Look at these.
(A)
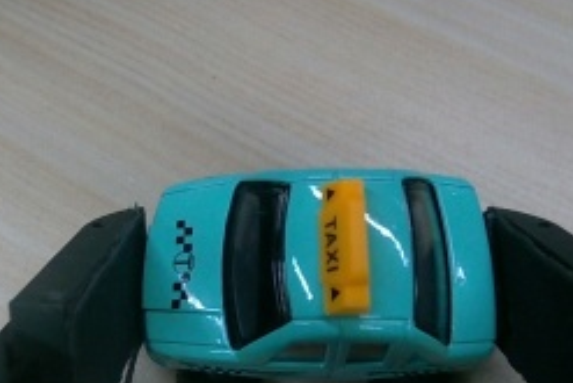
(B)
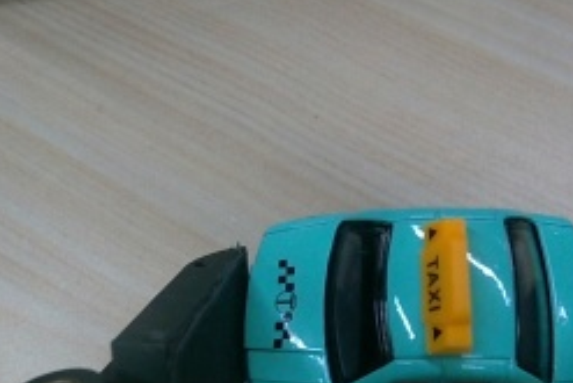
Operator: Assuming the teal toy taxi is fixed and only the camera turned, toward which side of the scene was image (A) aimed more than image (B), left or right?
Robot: right
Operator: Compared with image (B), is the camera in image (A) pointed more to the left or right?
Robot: right
